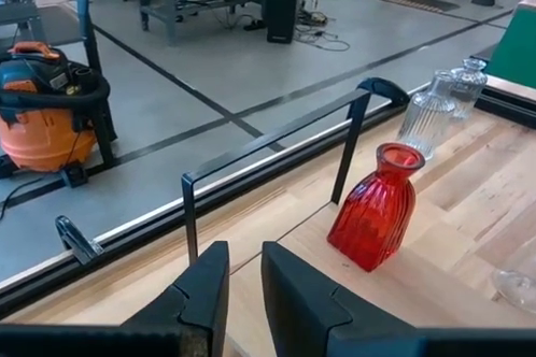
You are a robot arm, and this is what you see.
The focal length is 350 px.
Ranking the orange vacuum and the red vase by depth, the farther comes out as the orange vacuum.
In the real world, the longest dimension of the red vase is about 11.5 cm.
A grasp on the red vase requires a jaw opening of about 5.5 cm.
